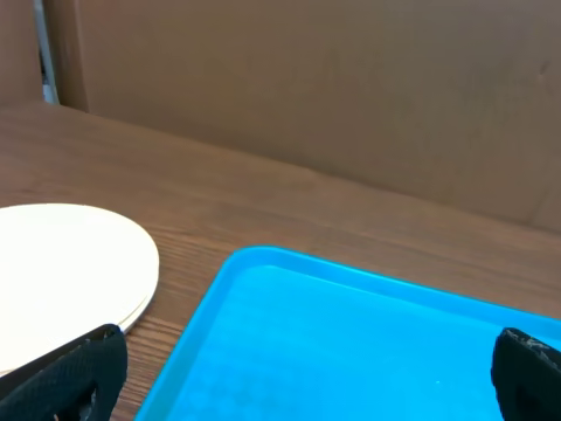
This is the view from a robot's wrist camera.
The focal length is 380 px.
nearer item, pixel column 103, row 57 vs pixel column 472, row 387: Pixel column 472, row 387.
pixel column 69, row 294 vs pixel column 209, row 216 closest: Pixel column 69, row 294.
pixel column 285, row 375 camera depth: 28 cm.
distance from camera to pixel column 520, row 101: 49 cm.
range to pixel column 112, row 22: 61 cm.
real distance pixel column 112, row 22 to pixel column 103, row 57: 6 cm.
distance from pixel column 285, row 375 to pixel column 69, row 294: 18 cm.
